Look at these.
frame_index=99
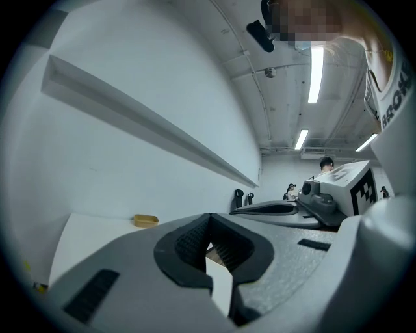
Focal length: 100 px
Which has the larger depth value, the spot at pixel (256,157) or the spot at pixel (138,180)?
the spot at pixel (256,157)
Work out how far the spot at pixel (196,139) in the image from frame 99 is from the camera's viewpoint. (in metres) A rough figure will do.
0.95 m
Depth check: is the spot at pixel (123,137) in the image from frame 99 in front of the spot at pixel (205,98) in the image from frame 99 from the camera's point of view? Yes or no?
yes
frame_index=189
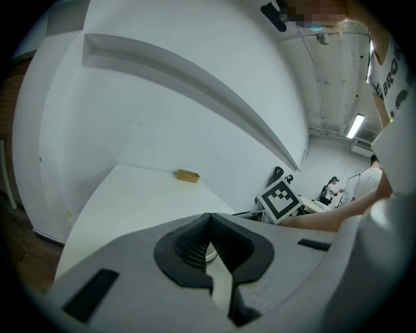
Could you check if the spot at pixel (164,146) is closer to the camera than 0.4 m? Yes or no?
no
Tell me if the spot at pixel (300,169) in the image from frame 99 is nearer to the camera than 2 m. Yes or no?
no
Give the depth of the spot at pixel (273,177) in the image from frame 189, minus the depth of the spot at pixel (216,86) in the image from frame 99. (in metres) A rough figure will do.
0.68 m
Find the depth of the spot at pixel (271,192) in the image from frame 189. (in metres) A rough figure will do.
0.16 m
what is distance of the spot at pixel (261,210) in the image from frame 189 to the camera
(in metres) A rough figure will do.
0.17 m
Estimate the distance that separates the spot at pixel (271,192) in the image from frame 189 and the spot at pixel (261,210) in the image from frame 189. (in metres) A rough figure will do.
0.04 m
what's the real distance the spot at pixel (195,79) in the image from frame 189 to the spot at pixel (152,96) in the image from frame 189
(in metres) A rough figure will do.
0.36 m
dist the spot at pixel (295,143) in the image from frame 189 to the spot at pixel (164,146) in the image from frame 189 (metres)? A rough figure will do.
2.83 m
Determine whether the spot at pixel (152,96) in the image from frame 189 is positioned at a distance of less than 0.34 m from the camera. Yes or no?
no
